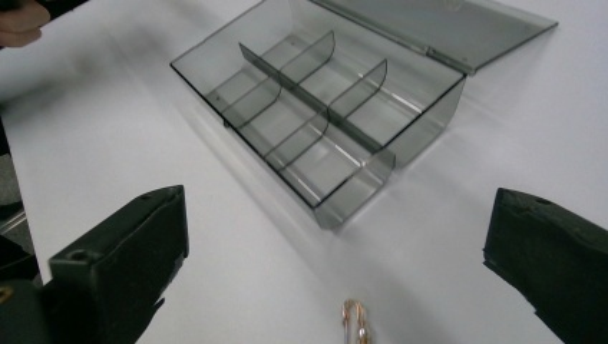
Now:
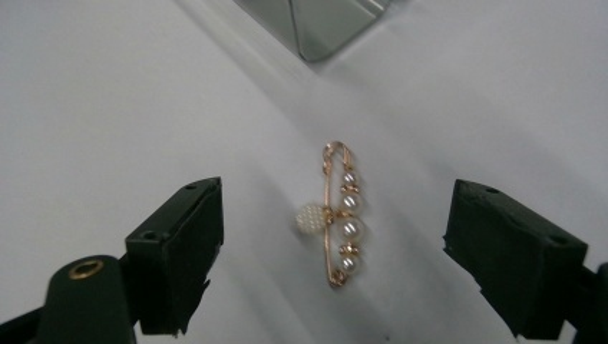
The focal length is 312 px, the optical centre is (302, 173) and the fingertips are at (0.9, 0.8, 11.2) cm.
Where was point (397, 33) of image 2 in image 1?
[396, 198]
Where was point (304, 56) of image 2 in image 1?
[326, 221]
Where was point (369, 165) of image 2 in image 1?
[380, 315]
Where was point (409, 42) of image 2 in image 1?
[406, 206]
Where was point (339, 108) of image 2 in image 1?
[353, 265]
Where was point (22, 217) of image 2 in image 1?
out of view
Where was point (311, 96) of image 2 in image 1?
[332, 254]
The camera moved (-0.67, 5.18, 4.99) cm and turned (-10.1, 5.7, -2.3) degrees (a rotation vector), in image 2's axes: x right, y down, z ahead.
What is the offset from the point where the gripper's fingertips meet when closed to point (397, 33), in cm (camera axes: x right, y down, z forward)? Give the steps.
Same point in image 1: (396, 198)
Lens distortion: small
Without the rotation = (396, 198) rotated by (10.1, -5.7, 2.3) degrees = (363, 146)
Disparity in y = 146 - 33 = 113 px
Pixels from centre = 146 - 173 = -27 px
Depth = (focal length * move down - pixels from centre * move ahead) / disparity = (312 * 5.18 - (-27) * 4.99) / 113 = (1616.16 - (-134.73)) / 113 = 1750.89 / 113 = 15.5 cm
Right of the camera = (x - centre x) * depth / focal length = (397 - 302) * 15.5 / 312 = 4.7 cm
Down from the camera = (y - centre y) * depth / focal length = (33 - 173) * 15.5 / 312 = -7.0 cm
From the fingertips = (right, down, depth) - fingertips = (4.7, -7.0, 15.5) - (0.9, 0.8, 11.2) = (3.8, -7.8, 4.3) cm
Between the fingers? no
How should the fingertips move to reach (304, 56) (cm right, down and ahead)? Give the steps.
Same point in image 1: (326, 221)
Lens distortion: small
Without the rotation = (326, 221) rotated by (10.1, -5.7, 2.3) degrees = (294, 166)
Disparity in y = 166 - 56 = 110 px
Pixels from centre = 166 - 173 = -7 px
Depth = (focal length * move down - pixels from centre * move ahead) / disparity = (312 * 5.18 - (-7) * 4.99) / 110 = (1616.16 - (-34.93)) / 110 = 1651.09 / 110 = 15.0 cm
Right of the camera = (x - centre x) * depth / focal length = (304 - 302) * 15.0 / 312 = 0.1 cm
Down from the camera = (y - centre y) * depth / focal length = (56 - 173) * 15.0 / 312 = -5.6 cm
From the fingertips = (right, down, depth) - fingertips = (0.1, -5.6, 15.0) - (0.9, 0.8, 11.2) = (-0.8, -6.4, 3.8) cm
Between the fingers? no
